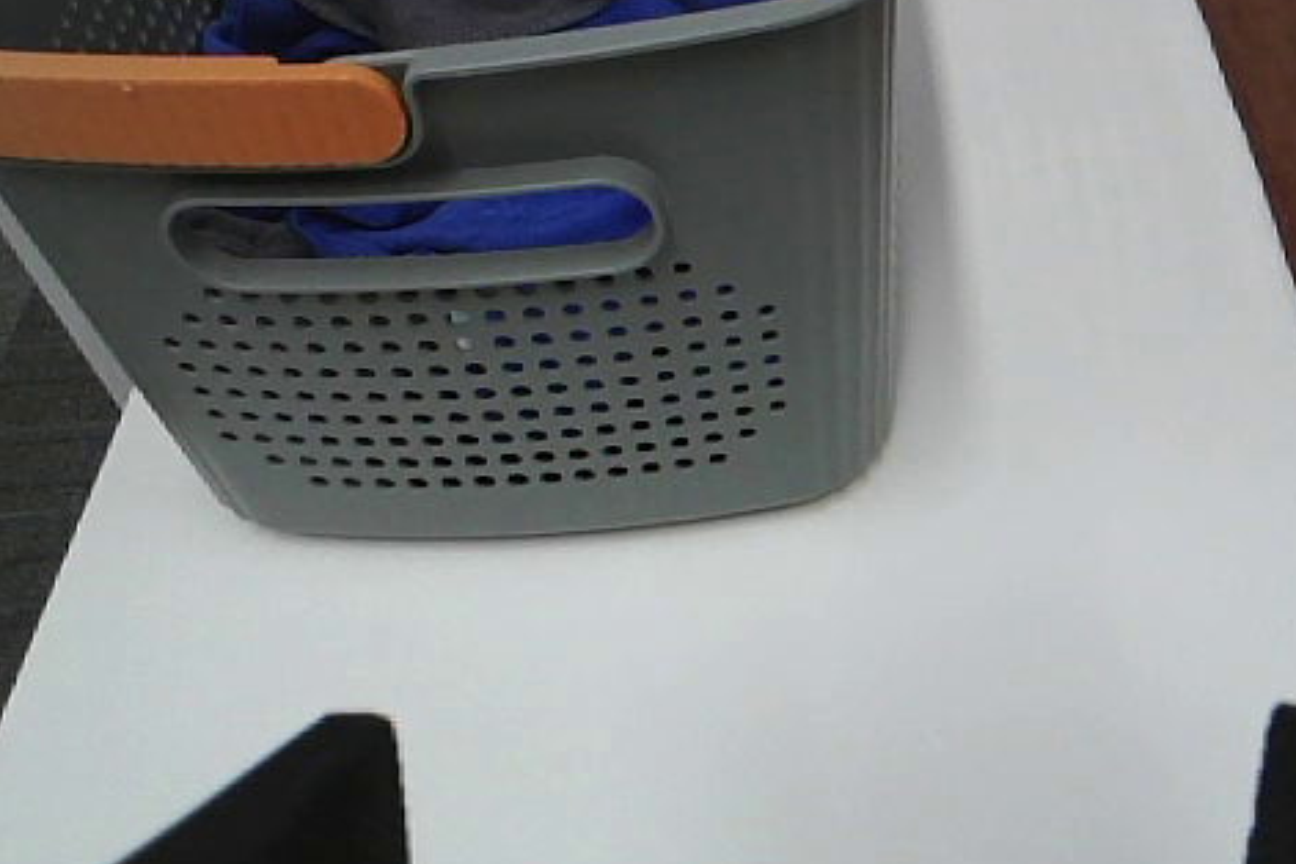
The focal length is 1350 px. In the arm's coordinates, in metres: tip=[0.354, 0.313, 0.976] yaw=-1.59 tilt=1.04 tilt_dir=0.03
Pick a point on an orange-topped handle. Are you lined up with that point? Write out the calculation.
Orange-topped handle: at (174, 111)
Spot straight below the gripper: below the image
Error right in the image ≈ -0.145 m
Error up in the image ≈ 0.191 m
Image right, in the arm's axes = (cos(yaw), sin(yaw)) = (cos(-1.59), sin(-1.59)) = (-0.019, -1.000)
Image up, in the arm's axes = (-sin(yaw), cos(yaw)) = (1.000, -0.019)
Move = error right * image right + error up * image up = -0.145 * (-0.019, -1.000) + 0.191 * (1.000, -0.019) = (0.194, 0.141) m
Target = tip + move = (0.354, 0.313) + (0.194, 0.141) = (0.548, 0.454) m
Length of the move = sqrt(0.194^2 + 0.141^2) = 0.240 m
Lined up (within 0.02 m)? 0.240 >= 0.02, so no
